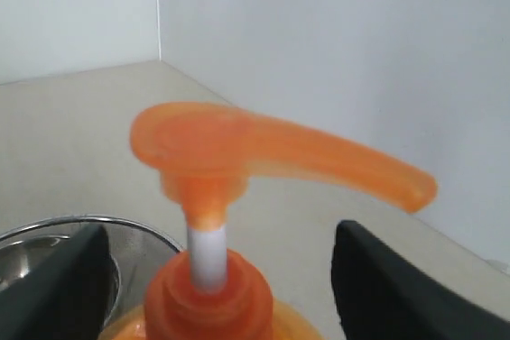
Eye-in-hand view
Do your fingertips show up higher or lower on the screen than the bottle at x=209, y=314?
higher

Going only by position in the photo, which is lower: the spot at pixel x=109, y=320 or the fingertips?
the spot at pixel x=109, y=320

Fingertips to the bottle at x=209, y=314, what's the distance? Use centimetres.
1.7

